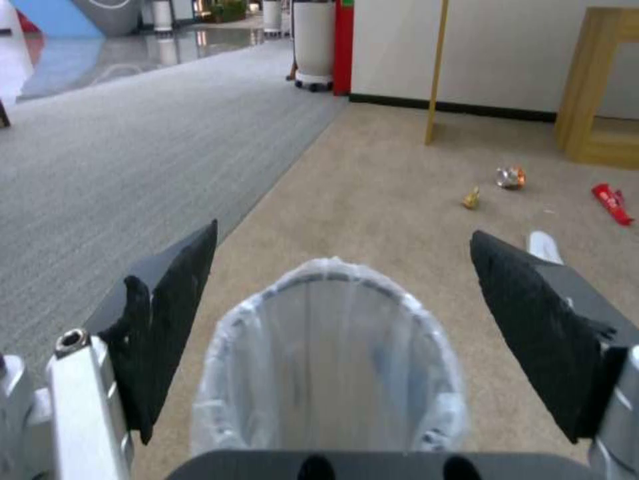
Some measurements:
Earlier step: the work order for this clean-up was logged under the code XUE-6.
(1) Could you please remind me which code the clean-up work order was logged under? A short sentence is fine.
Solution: The work order was logged under the code XUE-6.
(2) Could you estimate how far pixel <102, 231> is from the camera, in feet? A rough figure will do. Just the number.
Solution: 3
(3) From the viewpoint of this shot, is pixel <58, 104> under 20 ft away?
Solution: yep
(4) what is distance of pixel <195, 80> to the camera
Answer in feet. A rough figure will do. Just the number.
Solution: 10
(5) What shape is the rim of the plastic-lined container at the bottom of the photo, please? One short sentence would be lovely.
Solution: The rim is round.
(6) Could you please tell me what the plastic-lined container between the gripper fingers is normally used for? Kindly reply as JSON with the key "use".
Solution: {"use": "collecting rubbish"}
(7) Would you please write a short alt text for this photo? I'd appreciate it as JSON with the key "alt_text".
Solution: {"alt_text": "A robot gripper's view of an indoor floor, with a lined container in front and a few small items lying further away"}
